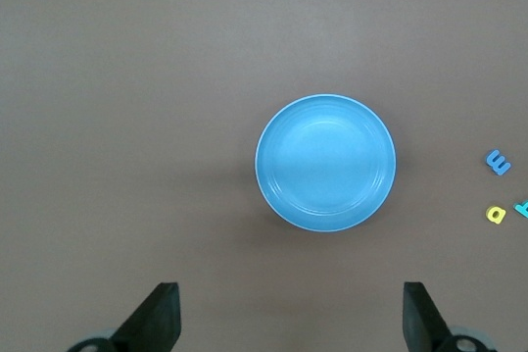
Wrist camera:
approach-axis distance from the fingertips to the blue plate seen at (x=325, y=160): 39.1 cm
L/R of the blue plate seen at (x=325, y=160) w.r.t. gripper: Right
